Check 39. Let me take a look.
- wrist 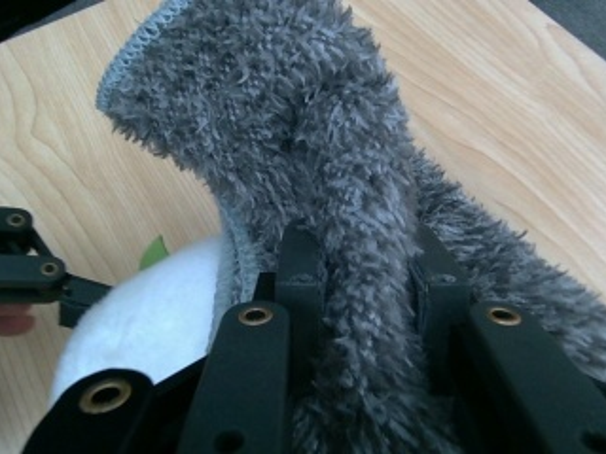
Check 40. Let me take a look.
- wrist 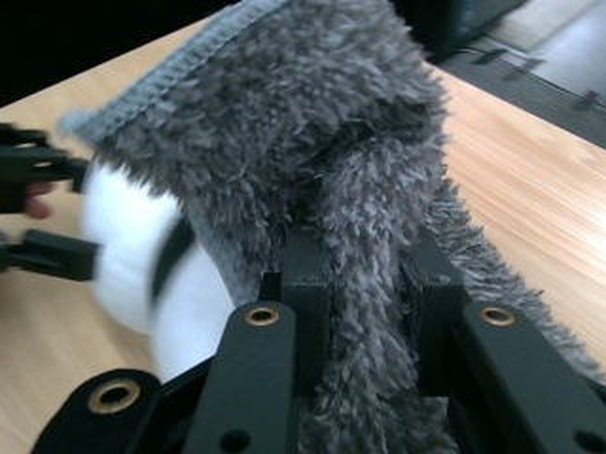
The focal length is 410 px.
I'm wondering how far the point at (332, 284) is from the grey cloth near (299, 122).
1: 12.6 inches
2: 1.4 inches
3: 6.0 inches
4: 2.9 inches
2
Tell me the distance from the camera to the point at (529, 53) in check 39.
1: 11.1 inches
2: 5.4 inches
1
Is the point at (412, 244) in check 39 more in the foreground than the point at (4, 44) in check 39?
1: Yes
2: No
1
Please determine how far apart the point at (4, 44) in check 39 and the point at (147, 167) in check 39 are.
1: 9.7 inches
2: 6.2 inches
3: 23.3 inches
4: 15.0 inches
2
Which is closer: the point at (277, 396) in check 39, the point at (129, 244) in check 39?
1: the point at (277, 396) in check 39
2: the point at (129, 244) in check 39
1
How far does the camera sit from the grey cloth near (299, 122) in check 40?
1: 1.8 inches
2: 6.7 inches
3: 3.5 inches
3
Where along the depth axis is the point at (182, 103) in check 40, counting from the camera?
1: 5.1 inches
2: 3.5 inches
2
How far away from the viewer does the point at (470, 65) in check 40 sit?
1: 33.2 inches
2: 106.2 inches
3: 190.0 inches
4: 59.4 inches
4
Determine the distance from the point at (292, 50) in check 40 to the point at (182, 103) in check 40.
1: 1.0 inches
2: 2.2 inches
1
